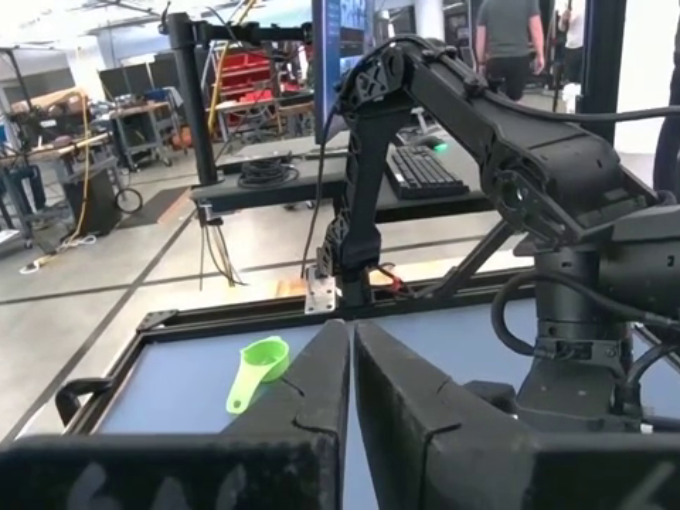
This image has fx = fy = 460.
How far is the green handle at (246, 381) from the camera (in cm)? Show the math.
Real size: about 7.0 cm
Opposite edges: (229, 411), (256, 366)
Size in pixels = sqrt((256 - 229)^2 + (411 - 366)^2) = 52 px
Distance = focal length * real size / size in pixels = 460 * 7.0 / 52 = 61.9 cm
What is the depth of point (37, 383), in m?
2.321
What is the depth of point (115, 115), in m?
5.131
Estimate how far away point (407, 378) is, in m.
0.073
